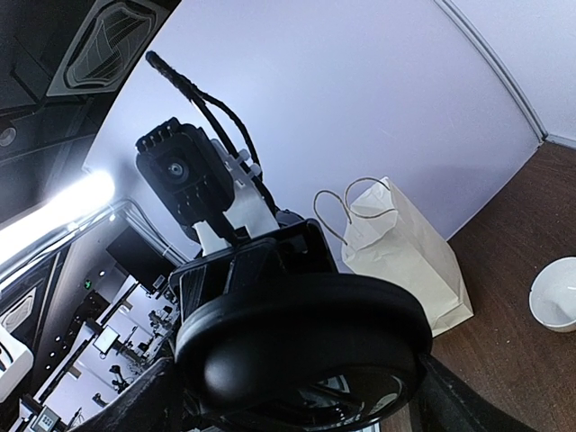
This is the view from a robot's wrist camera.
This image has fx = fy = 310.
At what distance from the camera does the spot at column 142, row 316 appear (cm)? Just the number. 334.9
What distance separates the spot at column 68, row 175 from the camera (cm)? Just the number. 257.0
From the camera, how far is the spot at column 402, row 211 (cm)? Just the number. 51.6
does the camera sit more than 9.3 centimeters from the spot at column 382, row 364 Nope
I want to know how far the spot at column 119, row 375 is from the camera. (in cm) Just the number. 291.3
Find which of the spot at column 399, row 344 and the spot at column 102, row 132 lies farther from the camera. spot at column 102, row 132
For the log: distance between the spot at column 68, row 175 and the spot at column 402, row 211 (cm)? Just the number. 327.2
